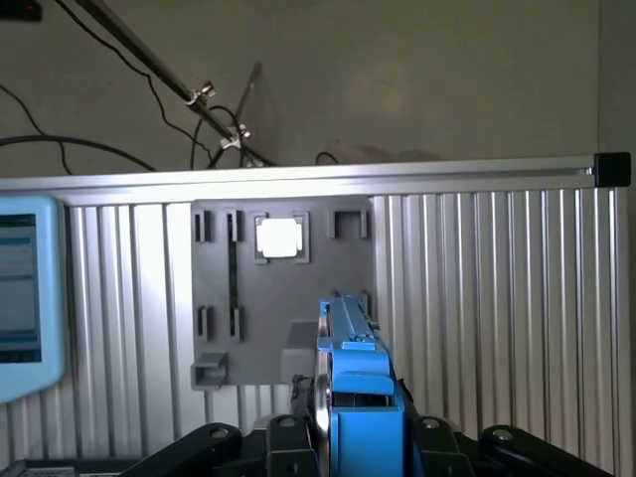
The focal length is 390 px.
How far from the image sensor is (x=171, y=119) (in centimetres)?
130.9

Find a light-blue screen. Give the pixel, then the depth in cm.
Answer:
(20, 288), 42.7 cm

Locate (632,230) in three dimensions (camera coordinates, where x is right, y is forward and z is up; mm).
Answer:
(395, 485, 16)

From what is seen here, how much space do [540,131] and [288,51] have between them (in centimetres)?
88.1

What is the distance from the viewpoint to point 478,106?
4.260ft

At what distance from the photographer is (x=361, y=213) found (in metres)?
0.411

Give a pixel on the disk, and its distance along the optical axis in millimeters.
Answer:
(353, 383), 105 millimeters

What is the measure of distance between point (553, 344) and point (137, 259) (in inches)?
19.72

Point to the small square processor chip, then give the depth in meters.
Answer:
(278, 238), 0.435 meters

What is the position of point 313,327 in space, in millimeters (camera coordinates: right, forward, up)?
(-4, 419, -90)

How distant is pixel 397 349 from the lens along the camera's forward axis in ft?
1.502

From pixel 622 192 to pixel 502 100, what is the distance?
0.982m

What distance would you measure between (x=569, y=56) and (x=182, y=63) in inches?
51.14

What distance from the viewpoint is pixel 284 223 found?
435 millimetres

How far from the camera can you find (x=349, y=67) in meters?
1.300

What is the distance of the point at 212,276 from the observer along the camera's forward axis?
1.478ft

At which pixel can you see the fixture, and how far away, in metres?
(268, 308), 0.453 metres

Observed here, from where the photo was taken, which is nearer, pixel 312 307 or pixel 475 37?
pixel 312 307

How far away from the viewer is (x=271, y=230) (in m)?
0.435

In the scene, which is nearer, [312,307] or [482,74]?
[312,307]
